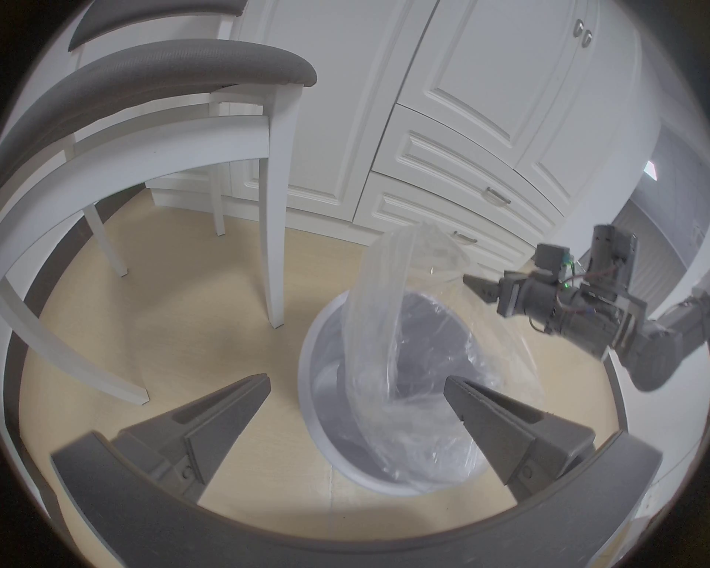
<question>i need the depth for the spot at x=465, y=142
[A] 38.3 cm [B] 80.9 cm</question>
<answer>[A]</answer>
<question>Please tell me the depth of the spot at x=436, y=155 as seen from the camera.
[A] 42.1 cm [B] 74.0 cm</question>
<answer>[A]</answer>
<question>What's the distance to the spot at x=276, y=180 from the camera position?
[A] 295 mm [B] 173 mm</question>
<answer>[B]</answer>
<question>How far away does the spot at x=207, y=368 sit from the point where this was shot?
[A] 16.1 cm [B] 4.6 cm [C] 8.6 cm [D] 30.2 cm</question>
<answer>[D]</answer>
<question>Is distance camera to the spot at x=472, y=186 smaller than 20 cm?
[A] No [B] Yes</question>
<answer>[A]</answer>
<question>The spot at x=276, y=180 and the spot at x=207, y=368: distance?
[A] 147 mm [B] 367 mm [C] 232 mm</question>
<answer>[B]</answer>
